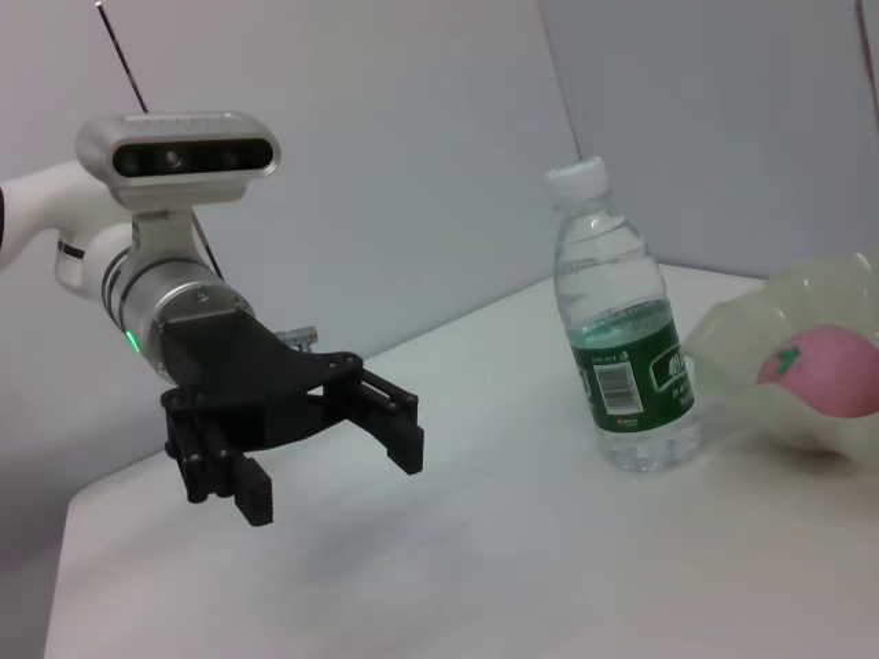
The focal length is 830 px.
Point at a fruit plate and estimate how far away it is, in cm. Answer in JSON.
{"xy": [828, 291], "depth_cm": 52.9}
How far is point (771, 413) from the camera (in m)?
0.416
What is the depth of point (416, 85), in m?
0.837
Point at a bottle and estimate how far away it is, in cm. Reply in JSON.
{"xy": [611, 295], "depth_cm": 44.7}
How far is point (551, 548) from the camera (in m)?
0.441
